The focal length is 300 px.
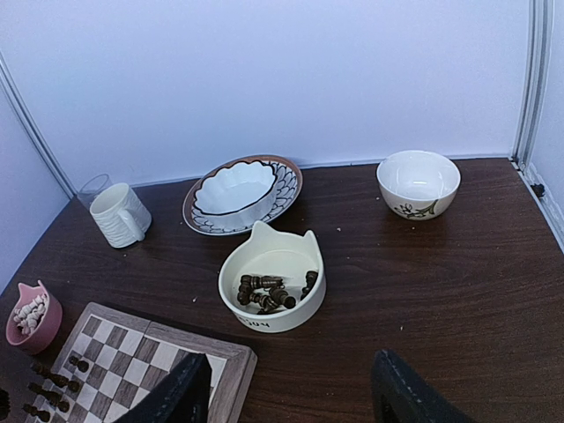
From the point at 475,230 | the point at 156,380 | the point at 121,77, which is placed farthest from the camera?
the point at 121,77

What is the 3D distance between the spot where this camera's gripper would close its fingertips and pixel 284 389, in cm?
22.0

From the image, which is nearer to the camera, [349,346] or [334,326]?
[349,346]

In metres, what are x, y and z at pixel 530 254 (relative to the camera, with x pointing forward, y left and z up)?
(0.304, -0.325, -0.060)

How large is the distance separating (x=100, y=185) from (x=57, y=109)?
28.6cm

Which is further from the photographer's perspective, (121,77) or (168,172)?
(168,172)

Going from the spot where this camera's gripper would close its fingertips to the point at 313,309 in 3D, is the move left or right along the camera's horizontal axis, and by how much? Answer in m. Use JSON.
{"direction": "right", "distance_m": 0.029}

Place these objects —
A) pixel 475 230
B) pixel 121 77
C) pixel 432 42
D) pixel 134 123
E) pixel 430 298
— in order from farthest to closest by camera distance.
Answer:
pixel 134 123 > pixel 121 77 > pixel 432 42 > pixel 475 230 > pixel 430 298

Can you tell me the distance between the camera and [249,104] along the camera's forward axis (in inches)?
20.84

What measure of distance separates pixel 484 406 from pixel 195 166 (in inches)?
25.89

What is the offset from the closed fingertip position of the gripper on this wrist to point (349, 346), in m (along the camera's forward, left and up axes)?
(0.199, -0.065, -0.092)

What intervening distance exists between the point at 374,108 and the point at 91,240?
632 millimetres

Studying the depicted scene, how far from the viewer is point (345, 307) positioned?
0.328 metres

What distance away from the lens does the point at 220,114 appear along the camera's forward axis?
55.0cm

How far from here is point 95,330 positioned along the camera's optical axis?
33.8 centimetres

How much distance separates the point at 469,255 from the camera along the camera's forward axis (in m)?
0.335

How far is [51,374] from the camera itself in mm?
263

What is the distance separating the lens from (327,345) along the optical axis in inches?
11.75

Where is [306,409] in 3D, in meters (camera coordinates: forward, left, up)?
(0.248, -0.019, -0.197)

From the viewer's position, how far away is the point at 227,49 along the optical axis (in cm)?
46.5

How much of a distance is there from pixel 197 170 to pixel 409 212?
0.465 meters

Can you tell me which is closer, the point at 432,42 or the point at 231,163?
the point at 432,42

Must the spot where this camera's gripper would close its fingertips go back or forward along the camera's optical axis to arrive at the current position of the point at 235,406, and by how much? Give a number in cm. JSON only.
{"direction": "forward", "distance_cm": 15.7}

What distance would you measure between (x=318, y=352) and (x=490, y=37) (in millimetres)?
536

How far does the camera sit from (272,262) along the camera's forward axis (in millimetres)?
389

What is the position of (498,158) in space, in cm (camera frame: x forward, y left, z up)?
(46.0, -39.9, 9.6)

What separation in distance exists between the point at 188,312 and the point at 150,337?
0.215 feet
